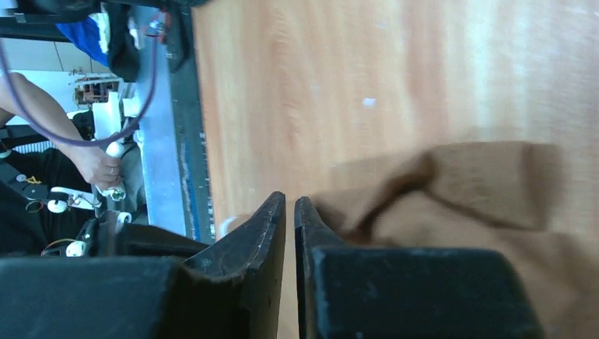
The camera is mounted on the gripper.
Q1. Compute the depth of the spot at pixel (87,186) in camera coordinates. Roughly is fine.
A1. Approximately 99 cm.

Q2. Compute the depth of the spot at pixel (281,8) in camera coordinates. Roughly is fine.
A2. Approximately 18 cm.

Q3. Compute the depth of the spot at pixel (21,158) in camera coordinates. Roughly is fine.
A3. Approximately 92 cm.

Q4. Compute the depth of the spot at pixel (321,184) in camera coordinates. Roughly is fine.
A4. Approximately 17 cm.

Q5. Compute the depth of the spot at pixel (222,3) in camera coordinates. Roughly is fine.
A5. Approximately 26 cm.

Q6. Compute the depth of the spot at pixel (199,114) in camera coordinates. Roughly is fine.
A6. Approximately 35 cm.

